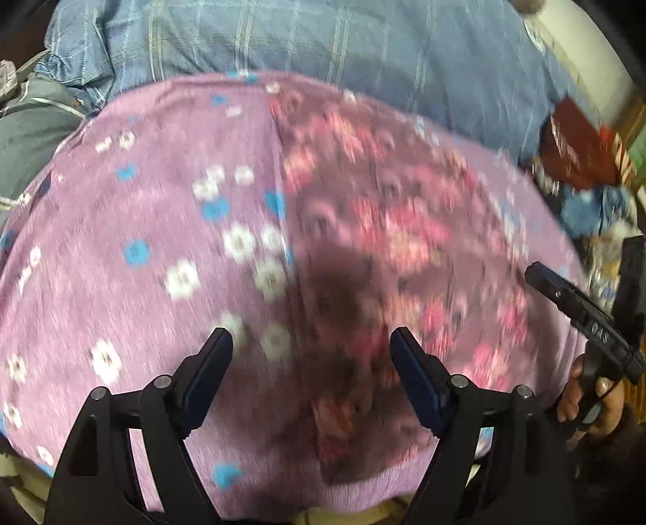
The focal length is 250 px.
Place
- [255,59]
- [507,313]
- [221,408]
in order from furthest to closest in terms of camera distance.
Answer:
[255,59]
[507,313]
[221,408]

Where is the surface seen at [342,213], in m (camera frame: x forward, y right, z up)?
(0.161, 0.016, 0.035)

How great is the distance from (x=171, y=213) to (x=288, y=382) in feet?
0.446

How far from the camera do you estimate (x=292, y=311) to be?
143 millimetres

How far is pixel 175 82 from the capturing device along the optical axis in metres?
0.258

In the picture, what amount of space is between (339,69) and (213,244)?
0.359m

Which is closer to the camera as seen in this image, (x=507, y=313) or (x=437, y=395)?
(x=437, y=395)

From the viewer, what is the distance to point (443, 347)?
134mm

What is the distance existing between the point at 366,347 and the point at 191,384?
89 millimetres

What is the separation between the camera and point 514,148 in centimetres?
42.9

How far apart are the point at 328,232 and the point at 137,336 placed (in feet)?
0.431

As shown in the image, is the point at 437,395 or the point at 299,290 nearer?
the point at 437,395

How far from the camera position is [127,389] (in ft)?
0.313

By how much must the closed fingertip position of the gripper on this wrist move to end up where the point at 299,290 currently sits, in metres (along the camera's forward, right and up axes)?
(0.015, -0.010, 0.021)

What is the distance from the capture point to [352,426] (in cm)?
11.4

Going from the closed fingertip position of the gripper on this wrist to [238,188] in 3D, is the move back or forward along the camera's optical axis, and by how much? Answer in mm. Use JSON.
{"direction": "forward", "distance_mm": 44}

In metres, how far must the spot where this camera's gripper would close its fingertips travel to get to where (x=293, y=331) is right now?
0.016

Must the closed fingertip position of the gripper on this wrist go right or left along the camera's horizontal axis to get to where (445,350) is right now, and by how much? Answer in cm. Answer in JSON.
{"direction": "right", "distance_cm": 8.0}

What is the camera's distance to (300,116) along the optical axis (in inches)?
7.90

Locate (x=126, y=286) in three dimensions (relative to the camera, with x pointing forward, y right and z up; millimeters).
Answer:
(120, -118, -12)

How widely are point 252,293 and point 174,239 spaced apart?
6.6cm

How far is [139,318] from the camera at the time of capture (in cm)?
11.5

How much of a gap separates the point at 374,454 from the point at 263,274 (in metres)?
0.127

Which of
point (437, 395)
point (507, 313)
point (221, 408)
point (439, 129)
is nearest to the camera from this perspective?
point (437, 395)

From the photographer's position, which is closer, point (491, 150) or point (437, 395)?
point (437, 395)

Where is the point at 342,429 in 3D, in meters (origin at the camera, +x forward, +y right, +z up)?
(0.114, 0.014, -0.088)

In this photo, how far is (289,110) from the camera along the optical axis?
20.5 cm
